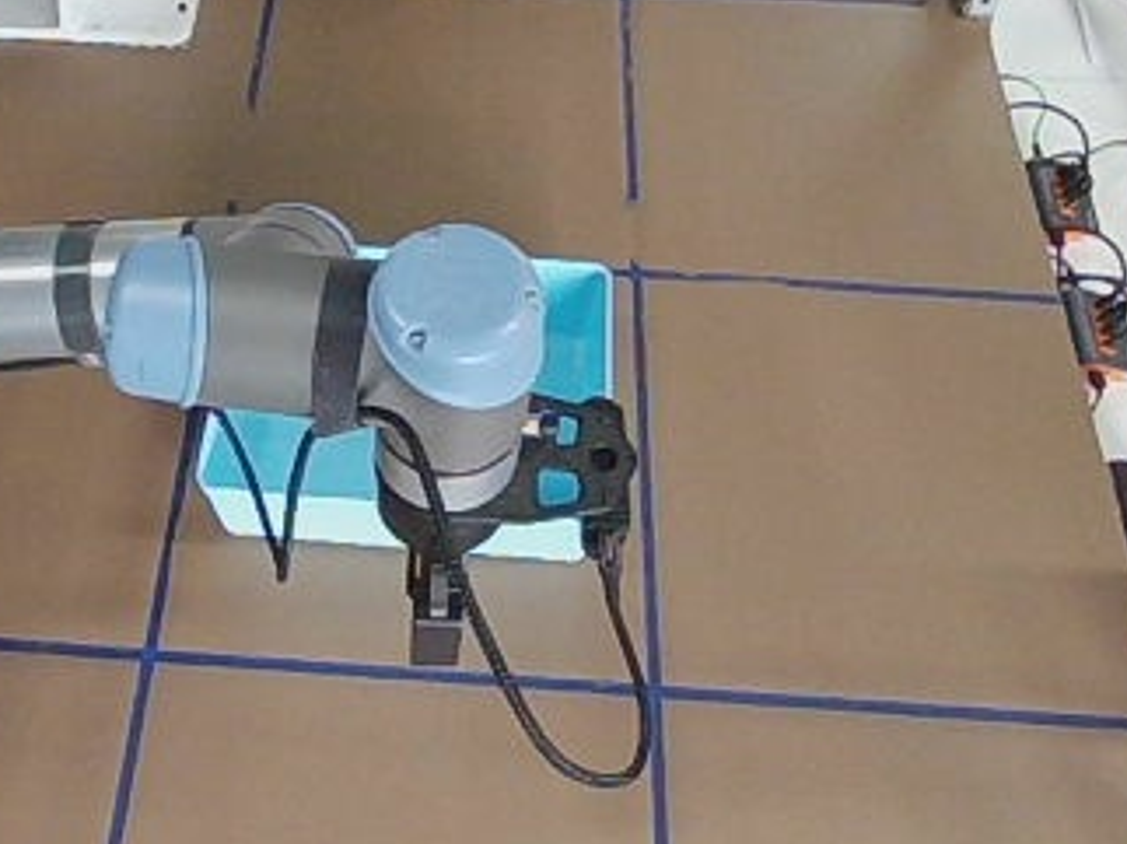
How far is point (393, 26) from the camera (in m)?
1.436
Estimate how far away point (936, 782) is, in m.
0.970
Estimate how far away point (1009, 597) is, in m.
1.055
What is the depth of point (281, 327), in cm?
56.2
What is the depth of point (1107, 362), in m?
1.278
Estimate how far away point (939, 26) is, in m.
1.430
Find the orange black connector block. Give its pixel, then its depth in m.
(1100, 313), 1.286 m
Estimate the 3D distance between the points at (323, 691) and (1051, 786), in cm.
55.1
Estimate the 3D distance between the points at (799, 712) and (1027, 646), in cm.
19.8
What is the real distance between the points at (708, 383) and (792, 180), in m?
0.269
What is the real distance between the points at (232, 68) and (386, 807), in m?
0.776
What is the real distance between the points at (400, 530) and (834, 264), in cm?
71.7
